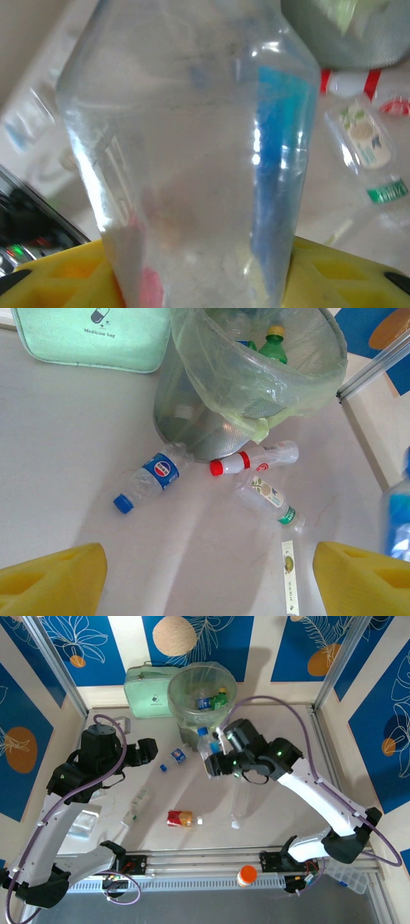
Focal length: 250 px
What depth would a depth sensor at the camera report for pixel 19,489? Pixel 19,489 sits about 38.1 centimeters away.
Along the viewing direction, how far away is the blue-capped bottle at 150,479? Roughly 41.3 centimeters from the viewpoint.
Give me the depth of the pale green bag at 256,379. Depth: 28.3 centimeters.
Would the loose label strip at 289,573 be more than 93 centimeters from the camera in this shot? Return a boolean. False
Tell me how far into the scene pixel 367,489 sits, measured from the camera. 69.3 centimeters, roughly.
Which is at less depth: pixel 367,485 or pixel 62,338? Going with pixel 62,338.
